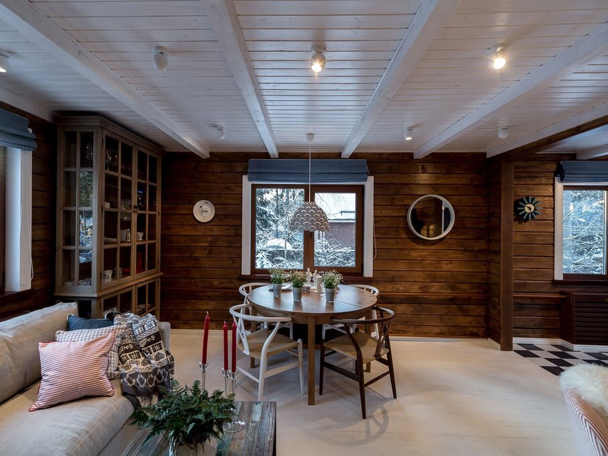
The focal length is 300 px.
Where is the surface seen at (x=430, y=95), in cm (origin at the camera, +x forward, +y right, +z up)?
(228, 93, 98)

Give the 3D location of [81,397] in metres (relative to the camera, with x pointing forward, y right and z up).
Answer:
(1.63, -1.27, -0.96)

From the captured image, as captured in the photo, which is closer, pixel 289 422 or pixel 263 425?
pixel 263 425

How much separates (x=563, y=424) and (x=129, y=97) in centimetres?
400

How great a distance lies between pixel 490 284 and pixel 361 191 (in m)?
2.00

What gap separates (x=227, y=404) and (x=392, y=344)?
3046mm

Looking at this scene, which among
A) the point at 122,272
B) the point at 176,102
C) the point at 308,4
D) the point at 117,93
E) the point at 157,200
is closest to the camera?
the point at 308,4

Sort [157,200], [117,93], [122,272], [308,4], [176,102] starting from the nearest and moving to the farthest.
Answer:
[308,4] < [117,93] < [176,102] < [122,272] < [157,200]

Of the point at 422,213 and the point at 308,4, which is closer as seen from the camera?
the point at 308,4

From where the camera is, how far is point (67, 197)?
2.59 m

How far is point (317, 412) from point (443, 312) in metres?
2.33

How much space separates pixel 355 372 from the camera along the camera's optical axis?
2938mm

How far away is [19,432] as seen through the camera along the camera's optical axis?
1329mm

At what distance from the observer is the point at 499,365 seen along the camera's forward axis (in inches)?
129

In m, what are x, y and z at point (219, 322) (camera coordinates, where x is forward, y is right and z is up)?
(3.88, -1.12, -1.25)

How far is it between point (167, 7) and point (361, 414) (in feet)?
9.30

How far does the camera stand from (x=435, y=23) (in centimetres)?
136

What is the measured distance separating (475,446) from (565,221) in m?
3.31

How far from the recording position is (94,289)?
2.55m

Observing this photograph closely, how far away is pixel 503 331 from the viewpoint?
12.1ft

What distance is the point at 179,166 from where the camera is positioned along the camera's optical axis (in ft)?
12.7

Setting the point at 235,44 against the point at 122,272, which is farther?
the point at 122,272

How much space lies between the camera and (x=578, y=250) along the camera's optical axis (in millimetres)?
3972
